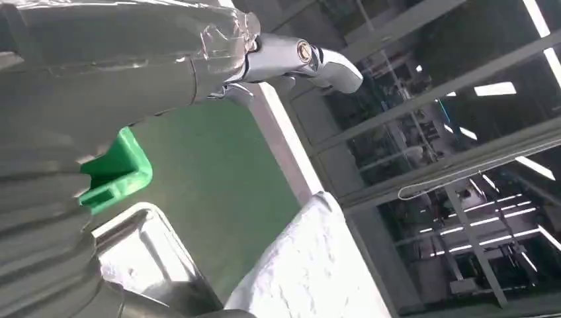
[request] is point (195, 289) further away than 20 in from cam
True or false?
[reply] false
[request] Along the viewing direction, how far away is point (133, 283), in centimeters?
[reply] It's roughly 24.5 cm from the lens.
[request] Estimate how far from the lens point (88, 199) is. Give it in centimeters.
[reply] The depth is 20.9 cm.
